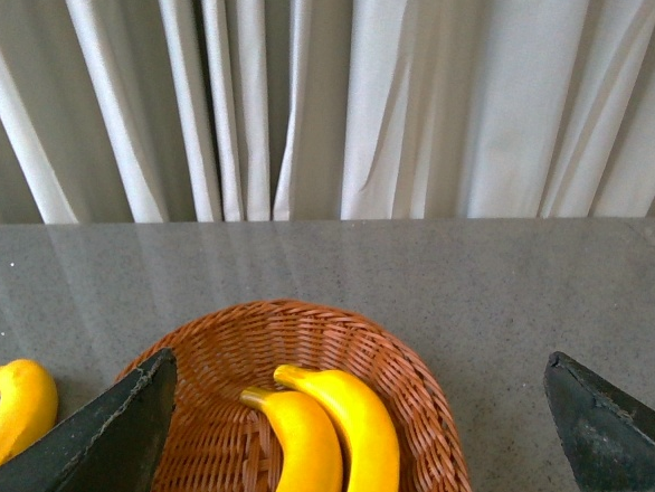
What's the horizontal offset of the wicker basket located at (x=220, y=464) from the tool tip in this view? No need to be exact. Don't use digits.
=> left: eight centimetres
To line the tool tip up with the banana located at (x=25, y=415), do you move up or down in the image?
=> down
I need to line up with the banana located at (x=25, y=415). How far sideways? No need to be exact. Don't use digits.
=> left: twenty-three centimetres
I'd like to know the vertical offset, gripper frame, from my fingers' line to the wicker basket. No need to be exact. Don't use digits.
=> down: twenty-two centimetres
